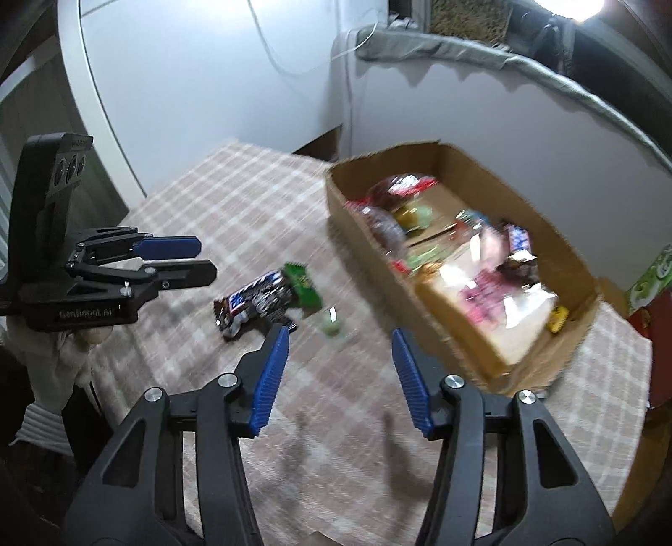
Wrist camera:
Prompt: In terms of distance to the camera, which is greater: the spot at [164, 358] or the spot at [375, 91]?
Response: spot at [375, 91]

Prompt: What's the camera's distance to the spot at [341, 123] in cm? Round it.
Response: 76

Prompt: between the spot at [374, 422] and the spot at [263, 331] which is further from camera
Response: spot at [263, 331]

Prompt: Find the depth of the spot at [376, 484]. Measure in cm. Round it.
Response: 13

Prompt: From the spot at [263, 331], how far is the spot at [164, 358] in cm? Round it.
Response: 11

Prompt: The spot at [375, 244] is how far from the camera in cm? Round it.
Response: 18

